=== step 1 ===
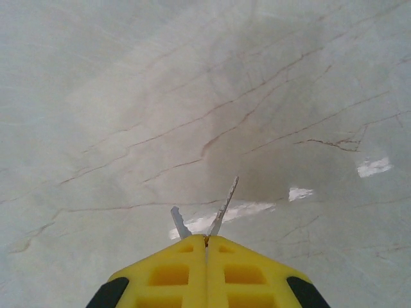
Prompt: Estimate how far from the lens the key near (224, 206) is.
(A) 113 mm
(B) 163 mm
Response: (A) 113 mm

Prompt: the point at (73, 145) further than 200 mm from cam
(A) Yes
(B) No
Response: (B) No

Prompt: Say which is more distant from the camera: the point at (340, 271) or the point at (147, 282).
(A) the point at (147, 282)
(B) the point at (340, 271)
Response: (B) the point at (340, 271)

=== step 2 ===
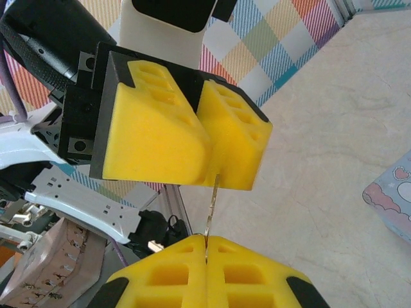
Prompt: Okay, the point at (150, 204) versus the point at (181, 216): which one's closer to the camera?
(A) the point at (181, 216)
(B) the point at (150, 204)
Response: (A) the point at (181, 216)

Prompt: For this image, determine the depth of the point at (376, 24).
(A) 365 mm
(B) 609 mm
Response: (B) 609 mm

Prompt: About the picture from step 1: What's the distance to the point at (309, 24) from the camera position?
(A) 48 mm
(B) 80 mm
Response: (B) 80 mm

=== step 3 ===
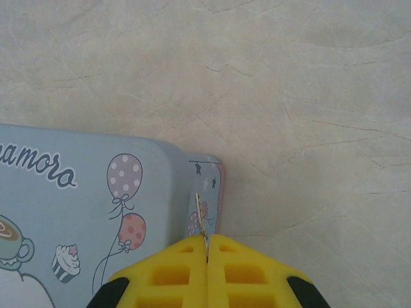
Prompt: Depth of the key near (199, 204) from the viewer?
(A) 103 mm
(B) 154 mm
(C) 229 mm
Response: (A) 103 mm

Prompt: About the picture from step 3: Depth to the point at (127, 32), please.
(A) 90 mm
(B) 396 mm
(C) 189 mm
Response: (C) 189 mm

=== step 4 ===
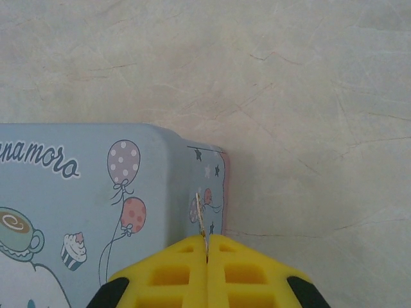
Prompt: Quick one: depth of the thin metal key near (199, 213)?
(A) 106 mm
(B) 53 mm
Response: (A) 106 mm

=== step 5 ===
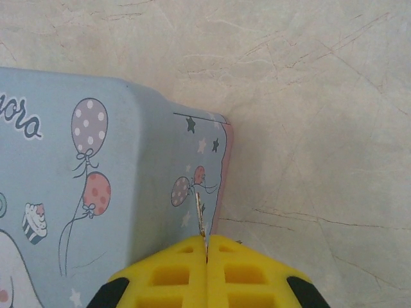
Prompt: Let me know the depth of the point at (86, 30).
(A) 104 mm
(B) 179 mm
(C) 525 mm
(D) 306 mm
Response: (B) 179 mm

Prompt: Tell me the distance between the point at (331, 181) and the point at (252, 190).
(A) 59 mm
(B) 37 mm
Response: (B) 37 mm

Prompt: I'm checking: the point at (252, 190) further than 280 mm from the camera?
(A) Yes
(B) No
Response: (B) No

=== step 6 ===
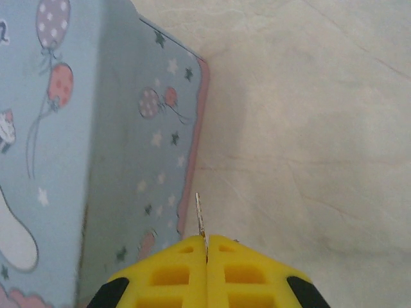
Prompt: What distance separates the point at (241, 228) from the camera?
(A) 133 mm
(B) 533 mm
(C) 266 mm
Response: (A) 133 mm

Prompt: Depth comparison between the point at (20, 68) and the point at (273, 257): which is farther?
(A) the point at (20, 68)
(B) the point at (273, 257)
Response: (B) the point at (273, 257)

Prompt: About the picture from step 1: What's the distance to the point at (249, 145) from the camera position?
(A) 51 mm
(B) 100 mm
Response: (B) 100 mm

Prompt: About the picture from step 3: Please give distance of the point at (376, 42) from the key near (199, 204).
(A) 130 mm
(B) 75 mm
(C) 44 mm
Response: (A) 130 mm

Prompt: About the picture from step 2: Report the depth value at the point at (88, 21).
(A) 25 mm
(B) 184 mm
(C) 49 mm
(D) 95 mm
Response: (B) 184 mm

